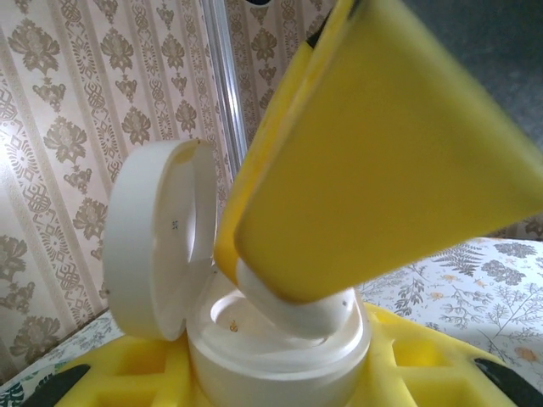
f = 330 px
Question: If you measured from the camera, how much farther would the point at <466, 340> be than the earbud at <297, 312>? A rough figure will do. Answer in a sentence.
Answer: The additional distance from the camera to the point at <466, 340>, beyond the earbud at <297, 312>, is 35 cm.

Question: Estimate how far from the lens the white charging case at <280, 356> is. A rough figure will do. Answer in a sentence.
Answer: The white charging case at <280, 356> is at a depth of 6 cm.

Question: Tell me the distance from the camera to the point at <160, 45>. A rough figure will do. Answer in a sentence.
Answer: From the viewpoint of this photo, the point at <160, 45> is 68 cm away.

